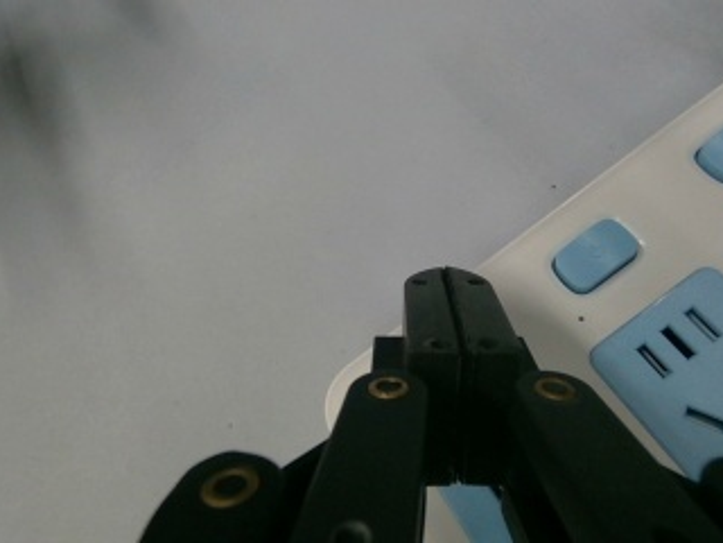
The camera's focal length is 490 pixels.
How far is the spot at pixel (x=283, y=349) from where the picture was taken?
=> Roughly 0.163m.
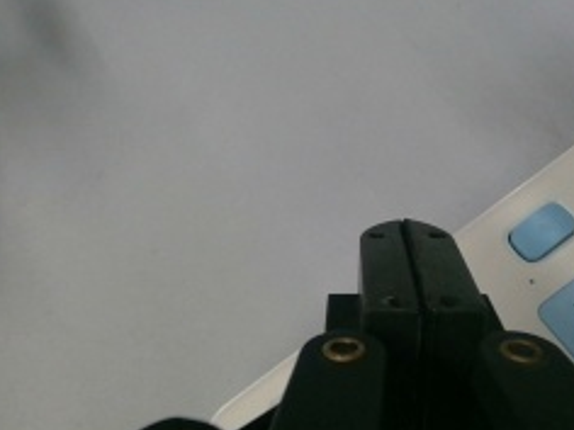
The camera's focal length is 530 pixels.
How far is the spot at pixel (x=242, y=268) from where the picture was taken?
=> Roughly 0.207m.
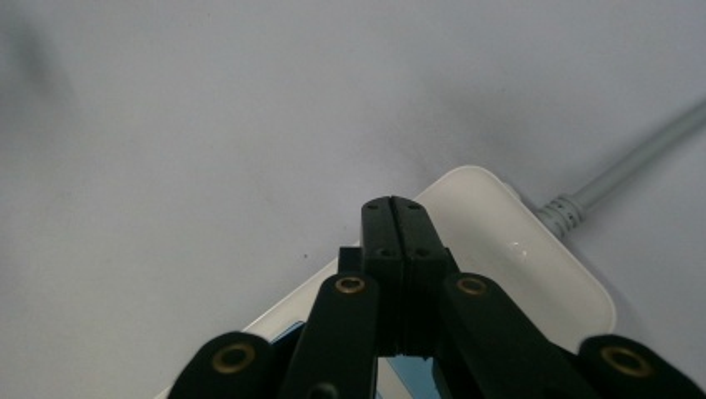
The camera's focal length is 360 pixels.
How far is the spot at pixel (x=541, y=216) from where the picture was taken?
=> Roughly 0.130m.
